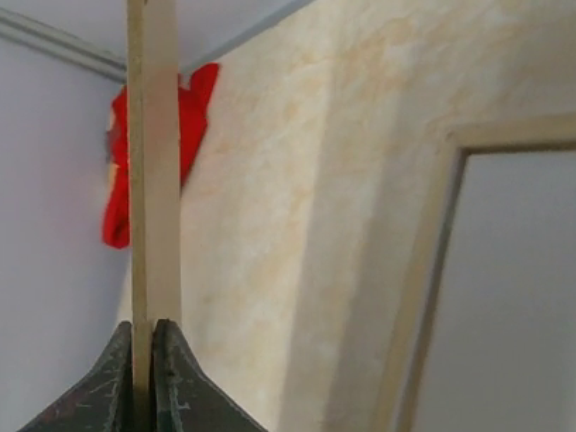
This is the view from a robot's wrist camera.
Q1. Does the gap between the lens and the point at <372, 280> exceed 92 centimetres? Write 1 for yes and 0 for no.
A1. 0

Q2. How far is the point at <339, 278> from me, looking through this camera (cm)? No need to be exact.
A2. 50 centimetres or so.

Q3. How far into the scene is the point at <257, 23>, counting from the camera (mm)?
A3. It's 731 millimetres away.

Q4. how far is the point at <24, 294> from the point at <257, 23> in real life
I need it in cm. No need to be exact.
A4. About 48 centimetres apart.

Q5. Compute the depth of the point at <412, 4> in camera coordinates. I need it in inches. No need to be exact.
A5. The depth is 21 inches.

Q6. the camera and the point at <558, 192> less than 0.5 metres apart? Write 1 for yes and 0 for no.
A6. 1

